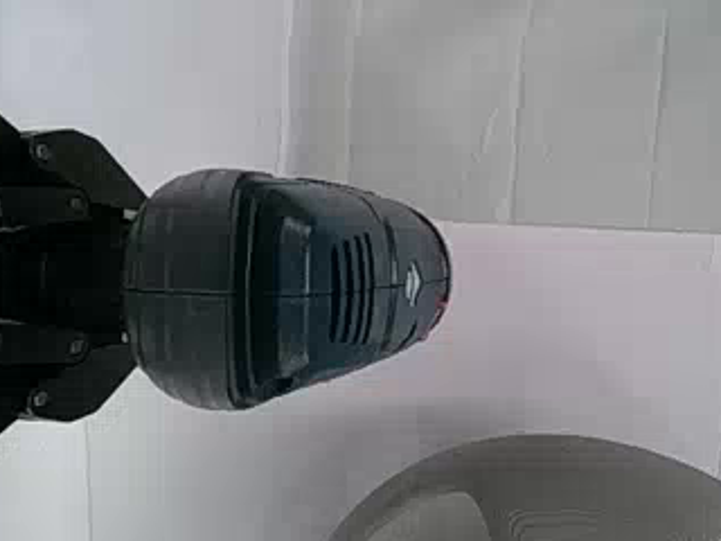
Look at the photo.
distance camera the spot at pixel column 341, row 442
Around 305 mm.
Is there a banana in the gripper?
No, there isn't a banana in the gripper.
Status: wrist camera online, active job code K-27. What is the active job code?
K-27
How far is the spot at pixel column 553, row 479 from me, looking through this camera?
Around 219 mm.
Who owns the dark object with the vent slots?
I can't tell from the photo who owns it.
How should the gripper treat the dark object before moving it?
Grip it firmly and lift slowly.
